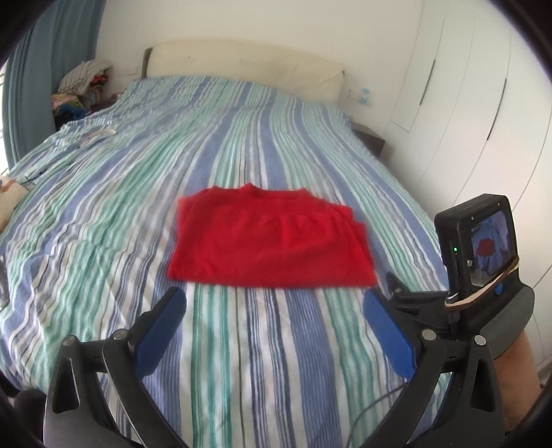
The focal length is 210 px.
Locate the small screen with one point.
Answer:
(490, 248)

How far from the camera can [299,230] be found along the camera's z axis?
1.330ft

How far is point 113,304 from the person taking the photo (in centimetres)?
22.7

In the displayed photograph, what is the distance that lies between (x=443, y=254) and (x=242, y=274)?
270 mm

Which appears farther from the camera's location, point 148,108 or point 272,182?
point 148,108

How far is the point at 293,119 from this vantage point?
3.803ft

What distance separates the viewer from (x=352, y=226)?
45.0 cm

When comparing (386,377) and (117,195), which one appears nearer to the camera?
(386,377)

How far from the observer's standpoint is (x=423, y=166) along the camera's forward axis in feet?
4.129

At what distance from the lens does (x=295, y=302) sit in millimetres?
310

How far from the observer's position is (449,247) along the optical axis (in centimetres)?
11.3

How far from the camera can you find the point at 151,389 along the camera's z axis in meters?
0.166

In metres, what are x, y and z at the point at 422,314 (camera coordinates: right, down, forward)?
(0.122, 0.070, 0.134)

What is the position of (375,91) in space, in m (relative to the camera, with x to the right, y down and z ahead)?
(0.932, -1.259, 1.486)

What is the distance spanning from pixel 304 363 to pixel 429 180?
153.3 centimetres

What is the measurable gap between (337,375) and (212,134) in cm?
84.8

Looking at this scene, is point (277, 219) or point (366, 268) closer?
point (366, 268)

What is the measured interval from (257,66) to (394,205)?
139.4cm
